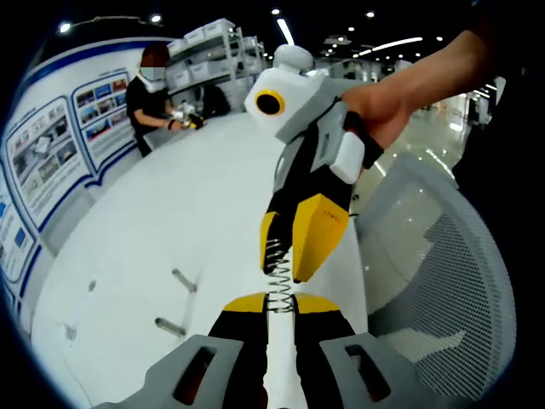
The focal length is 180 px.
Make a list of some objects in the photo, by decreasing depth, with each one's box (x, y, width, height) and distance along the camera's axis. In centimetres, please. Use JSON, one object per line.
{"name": "white storage box", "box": [245, 55, 17, 19], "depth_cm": 234.6}
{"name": "white storage box", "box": [166, 69, 25, 20], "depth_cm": 171.7}
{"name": "white storage box", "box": [190, 60, 39, 22], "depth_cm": 169.0}
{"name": "metal cylinder", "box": [172, 268, 26, 25], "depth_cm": 24.3}
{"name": "metal cylinder", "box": [155, 318, 31, 19], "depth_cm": 15.8}

